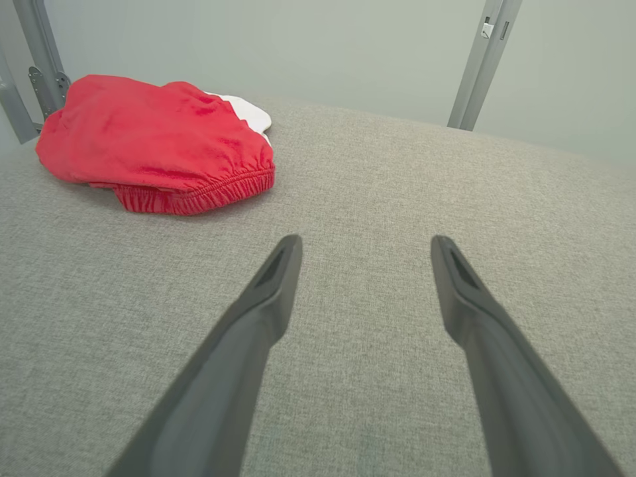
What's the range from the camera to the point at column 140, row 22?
73.1 cm.
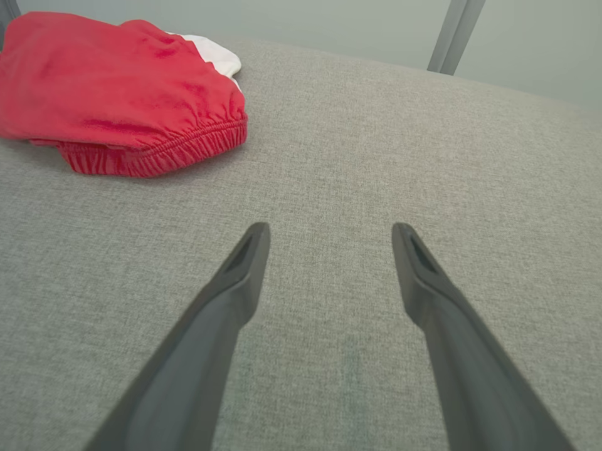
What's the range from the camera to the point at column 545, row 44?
59.4 cm.
